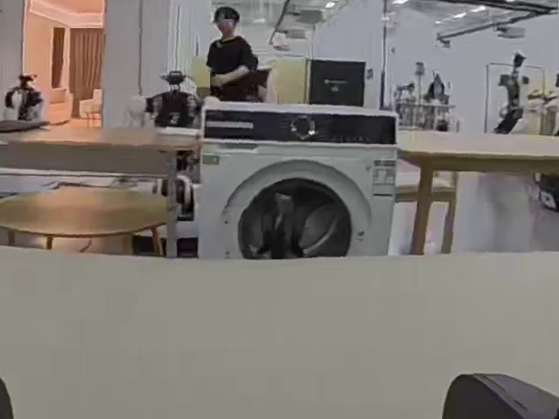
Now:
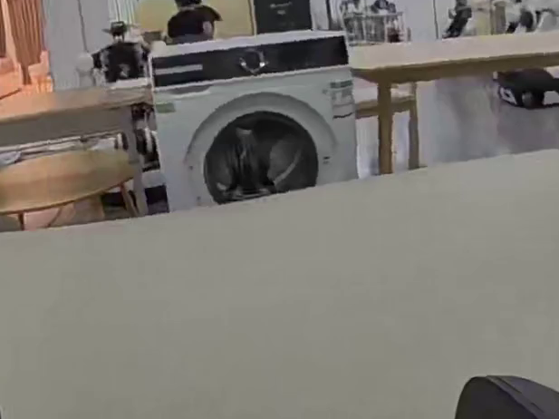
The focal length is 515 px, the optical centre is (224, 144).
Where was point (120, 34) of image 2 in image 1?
[176, 83]
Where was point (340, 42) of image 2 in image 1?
[389, 122]
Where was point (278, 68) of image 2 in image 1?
[326, 138]
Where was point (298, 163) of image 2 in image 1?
[332, 235]
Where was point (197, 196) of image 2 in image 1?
[228, 252]
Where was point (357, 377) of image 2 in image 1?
out of view
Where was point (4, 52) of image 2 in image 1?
[58, 82]
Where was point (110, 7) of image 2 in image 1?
[170, 56]
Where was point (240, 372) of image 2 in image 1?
[253, 411]
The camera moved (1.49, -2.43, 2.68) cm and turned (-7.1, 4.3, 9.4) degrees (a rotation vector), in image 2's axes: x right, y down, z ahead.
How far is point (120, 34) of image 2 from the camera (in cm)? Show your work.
Same point in image 1: (176, 83)
Lens distortion: small
Corrected for the turn = (176, 83) rotated by (7.1, -4.3, -9.4) degrees = (120, 29)
Disparity in y = 29 − 34 = -5 px, too small to triangulate
Depth ≈ 286.5 cm
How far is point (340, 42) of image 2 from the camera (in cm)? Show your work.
Same point in image 1: (389, 122)
Lens distortion: too large to triangulate
Depth ≈ 145.9 cm
